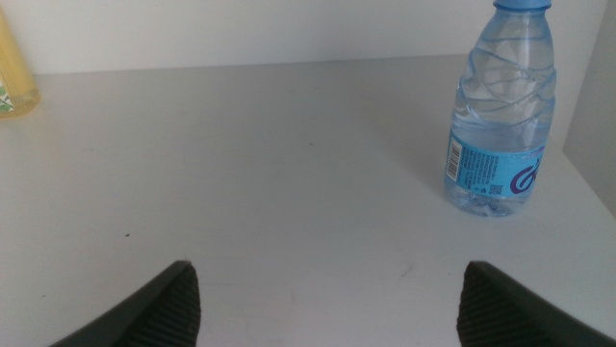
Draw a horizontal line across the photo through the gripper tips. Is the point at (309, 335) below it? Yes
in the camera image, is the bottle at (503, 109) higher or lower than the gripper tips Higher
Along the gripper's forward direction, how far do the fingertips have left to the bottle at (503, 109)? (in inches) About 7.1in
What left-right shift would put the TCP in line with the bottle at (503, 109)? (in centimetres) 11.9cm to the right
